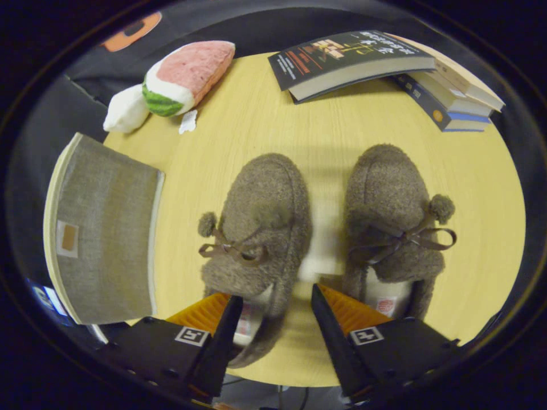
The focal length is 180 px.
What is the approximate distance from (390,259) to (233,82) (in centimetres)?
42.8

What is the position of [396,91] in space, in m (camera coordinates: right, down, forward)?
(0.210, -0.232, 0.203)

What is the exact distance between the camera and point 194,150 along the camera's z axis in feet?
0.833

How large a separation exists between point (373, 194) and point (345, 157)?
9.9 cm

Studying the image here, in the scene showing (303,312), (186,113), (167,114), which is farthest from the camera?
(186,113)

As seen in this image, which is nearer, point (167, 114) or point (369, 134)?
point (369, 134)

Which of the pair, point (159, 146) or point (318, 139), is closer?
point (318, 139)

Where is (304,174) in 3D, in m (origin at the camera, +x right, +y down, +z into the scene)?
(0.034, -0.039, 0.199)

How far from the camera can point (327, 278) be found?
0.530 ft

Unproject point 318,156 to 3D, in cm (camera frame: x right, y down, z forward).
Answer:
(5.2, -6.4, 20.2)

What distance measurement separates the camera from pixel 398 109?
19.4 cm

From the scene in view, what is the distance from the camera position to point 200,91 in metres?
0.243

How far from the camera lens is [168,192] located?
0.242 meters

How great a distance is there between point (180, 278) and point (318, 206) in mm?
204

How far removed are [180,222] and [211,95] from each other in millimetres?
295

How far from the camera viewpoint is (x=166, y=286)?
0.206 m

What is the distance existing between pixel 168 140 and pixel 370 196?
337 millimetres

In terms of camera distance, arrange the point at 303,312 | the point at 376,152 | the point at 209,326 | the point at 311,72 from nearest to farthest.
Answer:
the point at 209,326, the point at 376,152, the point at 303,312, the point at 311,72

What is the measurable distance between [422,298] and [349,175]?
0.158m

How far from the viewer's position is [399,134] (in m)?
0.185

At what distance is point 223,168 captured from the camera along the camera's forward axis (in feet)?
0.750

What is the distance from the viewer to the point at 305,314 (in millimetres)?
155
